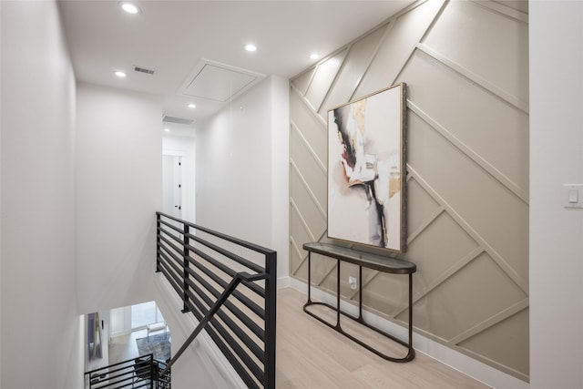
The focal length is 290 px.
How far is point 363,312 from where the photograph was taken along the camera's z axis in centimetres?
266

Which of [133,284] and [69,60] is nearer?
[69,60]

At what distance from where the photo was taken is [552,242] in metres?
1.38

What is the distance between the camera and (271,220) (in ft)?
11.7

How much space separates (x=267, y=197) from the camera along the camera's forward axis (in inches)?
143

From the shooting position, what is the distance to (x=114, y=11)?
93.1 inches

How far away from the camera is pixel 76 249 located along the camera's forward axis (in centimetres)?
388

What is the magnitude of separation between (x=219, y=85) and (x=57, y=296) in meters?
2.97

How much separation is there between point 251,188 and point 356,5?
2.47m

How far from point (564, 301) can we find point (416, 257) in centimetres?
93

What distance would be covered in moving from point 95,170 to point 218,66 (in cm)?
234

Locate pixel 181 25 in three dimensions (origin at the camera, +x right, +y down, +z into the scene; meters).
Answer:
(-0.98, -1.50, 2.56)

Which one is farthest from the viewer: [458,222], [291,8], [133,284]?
[133,284]

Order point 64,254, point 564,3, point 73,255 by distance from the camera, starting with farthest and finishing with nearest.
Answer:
point 73,255, point 64,254, point 564,3

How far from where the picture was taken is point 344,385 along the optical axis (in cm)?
182

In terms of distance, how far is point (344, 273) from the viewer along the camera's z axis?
9.50ft

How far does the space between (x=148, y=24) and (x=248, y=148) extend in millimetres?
1896

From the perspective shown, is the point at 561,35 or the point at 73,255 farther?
the point at 73,255

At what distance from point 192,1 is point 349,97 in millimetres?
1565

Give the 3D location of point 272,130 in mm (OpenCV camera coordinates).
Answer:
(-233, -796, 3588)

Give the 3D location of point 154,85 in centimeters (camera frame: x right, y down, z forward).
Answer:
(-191, -153, 401)

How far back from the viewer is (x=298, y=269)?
139 inches

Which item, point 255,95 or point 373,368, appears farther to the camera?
point 255,95
